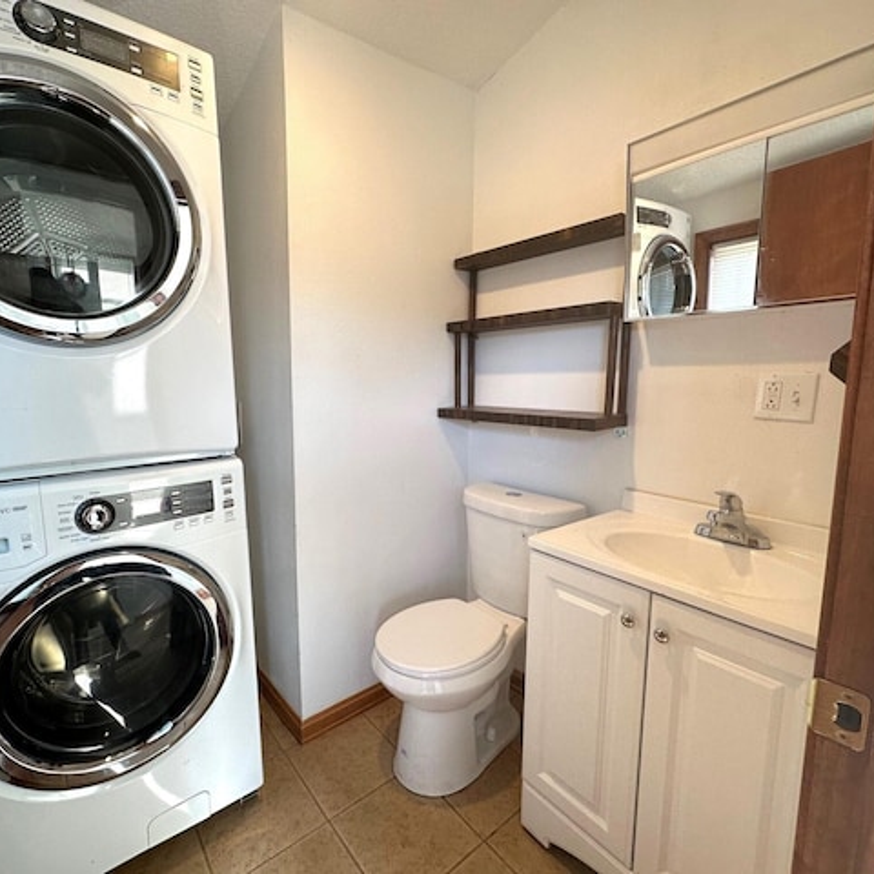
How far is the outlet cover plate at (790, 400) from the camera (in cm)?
115.0
